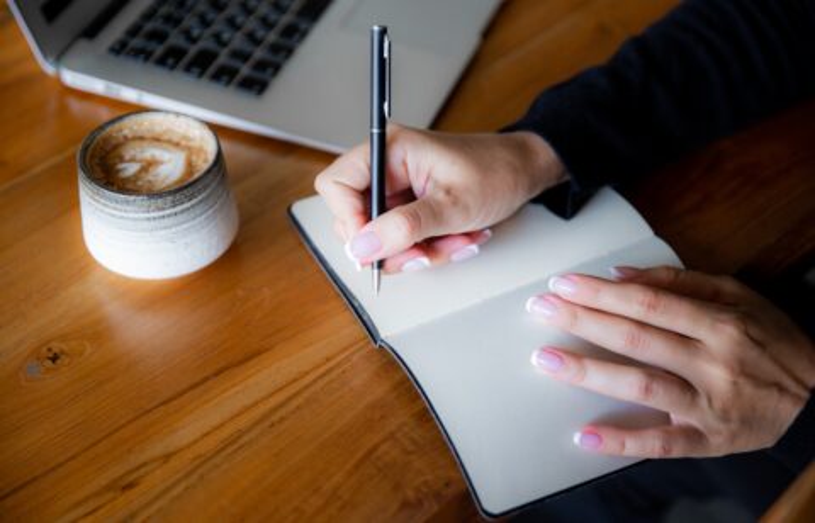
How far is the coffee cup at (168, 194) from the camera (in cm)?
60.2
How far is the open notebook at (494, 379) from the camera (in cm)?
60.3
